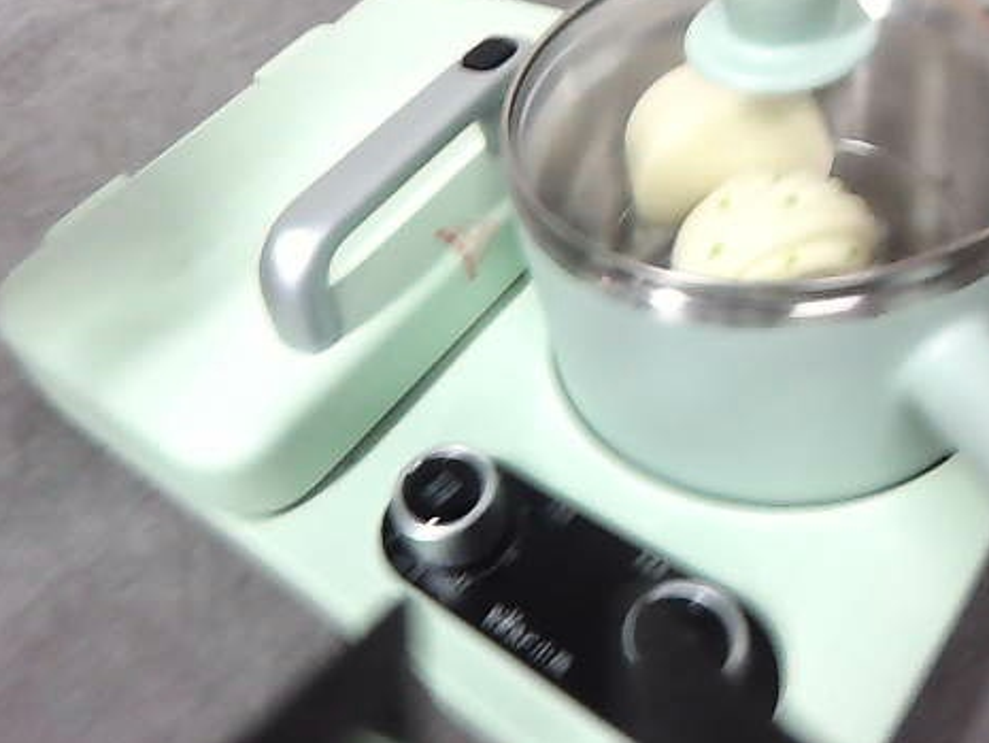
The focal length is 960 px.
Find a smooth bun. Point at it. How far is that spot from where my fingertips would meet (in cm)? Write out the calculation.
Where the fingertips would meet: at (524, 623), depth ≈ 12.3 cm
Smooth bun: at (724, 139), depth ≈ 29.4 cm
Ahead = object depth - fingertip depth = 29.4 - 12.3 = 17.1 cm
Right of the fingertips ≈ 6.3 cm
Down from the fingertips ≈ -10.7 cm
Distance = √(ahead² + right² + down²) = √(17.1² + 6.3² + (-10.7)²) = 21.1 cm
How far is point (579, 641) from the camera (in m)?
0.27
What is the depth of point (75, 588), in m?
0.39
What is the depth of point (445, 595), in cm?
28.9
